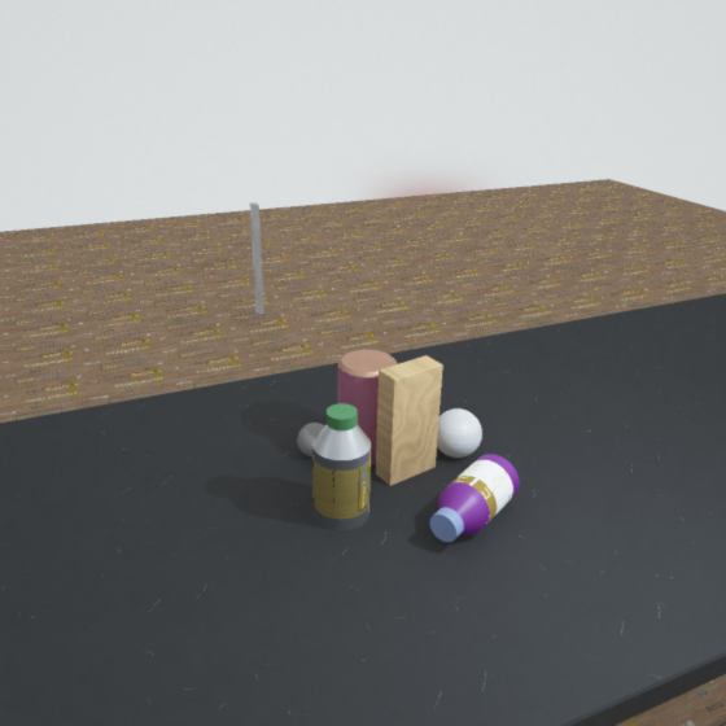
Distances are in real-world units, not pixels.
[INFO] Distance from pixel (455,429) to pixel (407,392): 4 inches
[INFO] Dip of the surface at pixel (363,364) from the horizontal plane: 1°
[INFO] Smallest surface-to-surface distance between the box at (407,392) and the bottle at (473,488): 2 inches
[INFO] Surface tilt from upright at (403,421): 0°
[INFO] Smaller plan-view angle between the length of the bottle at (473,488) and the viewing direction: 37°
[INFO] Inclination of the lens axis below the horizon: 26°
